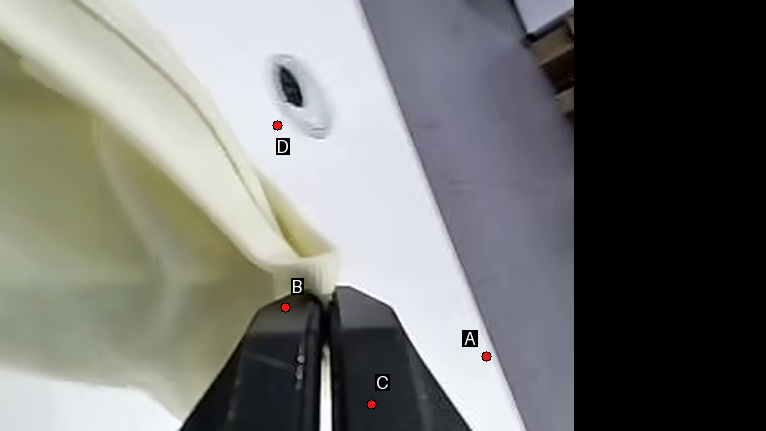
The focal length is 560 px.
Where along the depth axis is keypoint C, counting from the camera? 0.063 m
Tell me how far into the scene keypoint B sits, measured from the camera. 0.086 m
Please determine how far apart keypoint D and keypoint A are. 0.236 m
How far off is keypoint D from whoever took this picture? 0.342 m
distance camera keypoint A 0.410 m
